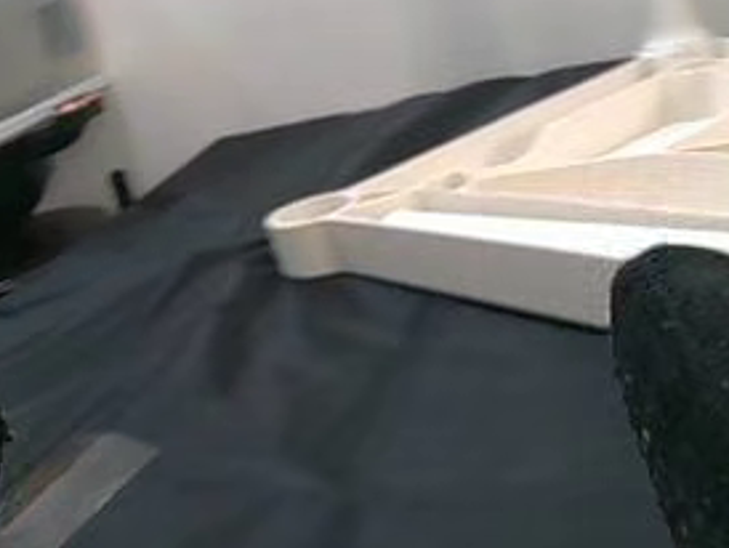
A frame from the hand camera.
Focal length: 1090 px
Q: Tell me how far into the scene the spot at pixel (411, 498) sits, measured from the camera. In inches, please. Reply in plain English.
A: From the lens, the spot at pixel (411, 498) is about 14.5 inches away.
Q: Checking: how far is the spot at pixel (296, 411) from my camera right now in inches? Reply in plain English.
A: The spot at pixel (296, 411) sits 17.9 inches from the camera.
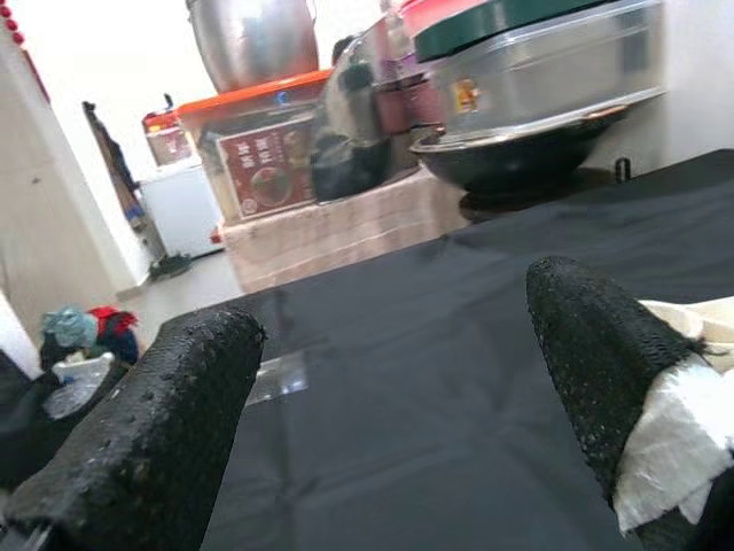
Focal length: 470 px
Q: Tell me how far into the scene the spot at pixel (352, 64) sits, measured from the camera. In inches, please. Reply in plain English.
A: From the lens, the spot at pixel (352, 64) is about 40.9 inches away.
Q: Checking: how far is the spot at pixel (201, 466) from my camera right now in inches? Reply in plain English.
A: The spot at pixel (201, 466) sits 2.8 inches from the camera.
